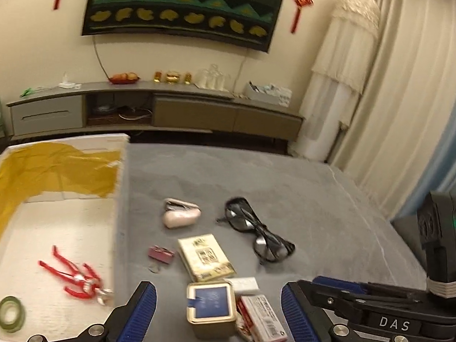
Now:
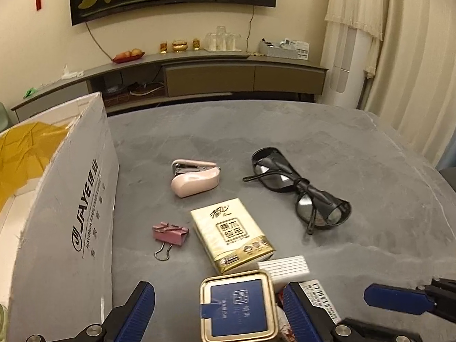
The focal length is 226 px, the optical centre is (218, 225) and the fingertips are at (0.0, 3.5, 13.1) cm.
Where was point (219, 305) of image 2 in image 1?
[200, 300]
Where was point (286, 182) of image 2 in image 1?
[248, 226]
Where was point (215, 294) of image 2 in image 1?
[197, 293]
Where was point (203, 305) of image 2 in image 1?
[189, 299]
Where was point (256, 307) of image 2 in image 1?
[223, 302]
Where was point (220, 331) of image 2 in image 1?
[200, 315]
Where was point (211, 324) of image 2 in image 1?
[194, 311]
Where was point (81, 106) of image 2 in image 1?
[111, 142]
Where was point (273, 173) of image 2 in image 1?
[240, 217]
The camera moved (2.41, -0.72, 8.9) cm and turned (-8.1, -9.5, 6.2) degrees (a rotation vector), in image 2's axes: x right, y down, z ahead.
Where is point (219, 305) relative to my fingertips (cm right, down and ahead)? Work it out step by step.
Match in image 1: (200, 300)
Lens distortion: small
Without the rotation = (200, 300) rotated by (8.1, 9.5, -6.2) degrees = (244, 266)
Shift in y = 266 - 305 = -39 px
Pixels from centre = 266 - 225 = 41 px
Depth = (focal length * move down - pixels from centre * move ahead) / shift = (226 * (-0.72) - 41 * 8.9) / (-39) = (-162.72 - 364.9) / (-39) = -527.62 / (-39) = 13.5 cm
Right of the camera ~ 0.1 cm
Down from the camera ~ 5.0 cm
From the fingertips = (right, down, depth) - fingertips = (0.1, 5.0, 13.5) - (0.0, 3.5, 13.1) = (0.1, 1.5, 0.4) cm
Between the fingers? maybe
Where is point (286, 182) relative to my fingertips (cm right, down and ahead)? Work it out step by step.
Match in image 1: (248, 226)
Lens distortion: small
Without the rotation = (248, 226) rotated by (8.1, 9.5, -6.2) degrees = (286, 188)
Shift in y = 188 - 182 = 6 px, too small to triangulate
Depth ~ 26.7 cm
Right of the camera ~ 8.4 cm
Down from the camera ~ -5.3 cm
From the fingertips = (right, down, depth) - fingertips = (8.4, -5.3, 26.7) - (0.0, 3.5, 13.1) = (8.4, -8.8, 13.6) cm
Between the fingers? no
